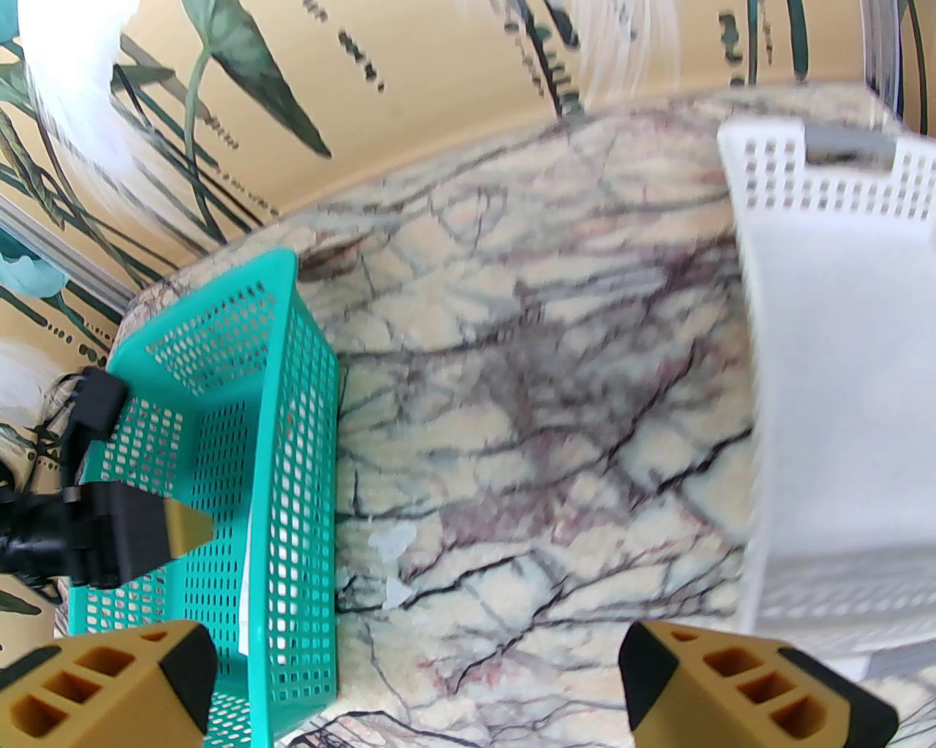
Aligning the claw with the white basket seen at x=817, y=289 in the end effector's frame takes 252 millimeters right and 30 millimeters up.
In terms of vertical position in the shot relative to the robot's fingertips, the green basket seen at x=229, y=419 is further up.
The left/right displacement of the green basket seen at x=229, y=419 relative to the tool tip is 183 millimeters left.
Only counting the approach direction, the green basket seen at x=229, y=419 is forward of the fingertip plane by 312 millimeters.
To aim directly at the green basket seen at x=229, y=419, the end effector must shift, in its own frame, down.
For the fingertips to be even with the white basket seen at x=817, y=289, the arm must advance 172 millimeters.
